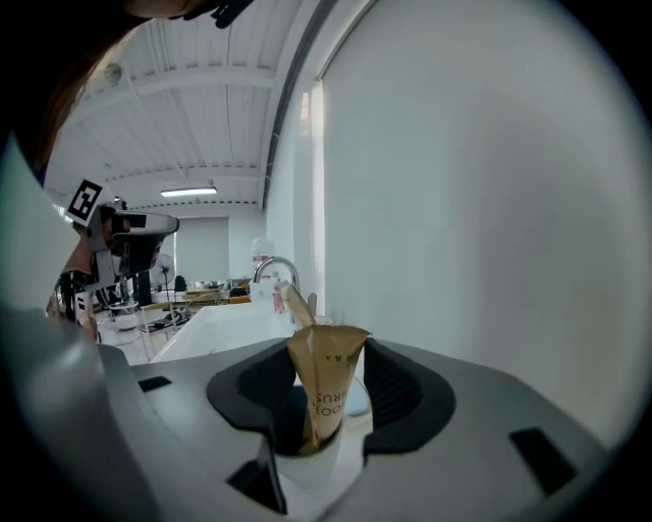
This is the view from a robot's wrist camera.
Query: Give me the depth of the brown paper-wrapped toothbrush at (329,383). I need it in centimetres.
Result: 9.1
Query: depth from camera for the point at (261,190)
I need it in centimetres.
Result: 338.0
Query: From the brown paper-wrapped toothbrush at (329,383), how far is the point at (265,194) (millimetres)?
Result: 4507
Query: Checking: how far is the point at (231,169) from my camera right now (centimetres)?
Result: 262.8
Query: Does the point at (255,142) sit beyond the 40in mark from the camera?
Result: yes
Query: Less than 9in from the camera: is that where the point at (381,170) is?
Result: no
